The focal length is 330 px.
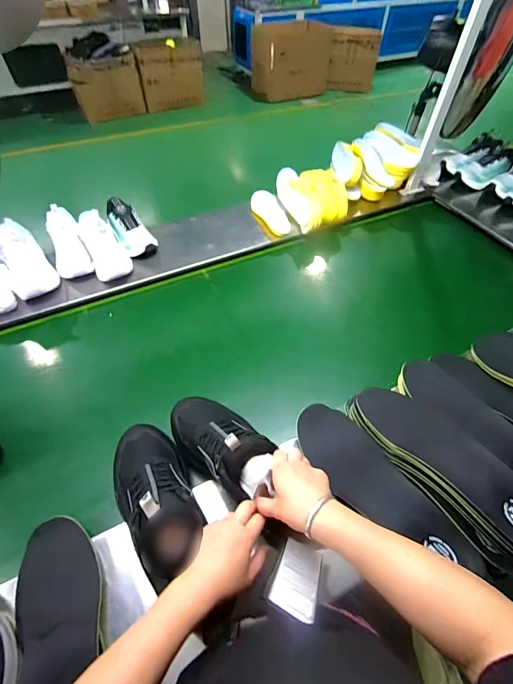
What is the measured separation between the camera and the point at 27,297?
0.801 meters

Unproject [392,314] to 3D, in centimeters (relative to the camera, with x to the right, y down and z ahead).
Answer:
(36.2, -7.4, 88.5)

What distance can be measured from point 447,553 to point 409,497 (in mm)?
75

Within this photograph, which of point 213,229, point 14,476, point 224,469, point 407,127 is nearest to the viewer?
point 224,469

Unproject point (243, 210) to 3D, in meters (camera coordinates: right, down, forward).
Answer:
(-0.042, -0.422, 1.067)

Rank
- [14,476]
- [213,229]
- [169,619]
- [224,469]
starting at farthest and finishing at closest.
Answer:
[213,229] → [14,476] → [224,469] → [169,619]

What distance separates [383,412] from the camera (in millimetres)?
626

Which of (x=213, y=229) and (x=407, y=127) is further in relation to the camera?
(x=407, y=127)

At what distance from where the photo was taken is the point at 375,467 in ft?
1.715

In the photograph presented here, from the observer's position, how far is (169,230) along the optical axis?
1012 mm

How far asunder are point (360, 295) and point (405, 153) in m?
0.579

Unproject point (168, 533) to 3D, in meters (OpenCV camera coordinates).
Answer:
(-0.109, 0.238, 0.413)

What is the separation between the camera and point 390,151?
115.5cm

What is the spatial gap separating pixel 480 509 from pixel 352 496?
0.168 metres

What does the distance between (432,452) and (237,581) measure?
352mm

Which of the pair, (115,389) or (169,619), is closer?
(169,619)

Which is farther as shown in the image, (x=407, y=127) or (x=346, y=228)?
(x=407, y=127)

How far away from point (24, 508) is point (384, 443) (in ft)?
2.207

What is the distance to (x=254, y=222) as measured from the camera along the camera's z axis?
3.425 ft

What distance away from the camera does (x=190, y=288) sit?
905mm

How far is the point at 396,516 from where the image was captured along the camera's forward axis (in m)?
0.477

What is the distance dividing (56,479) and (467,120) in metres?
1.633

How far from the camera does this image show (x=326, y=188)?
1.005 meters
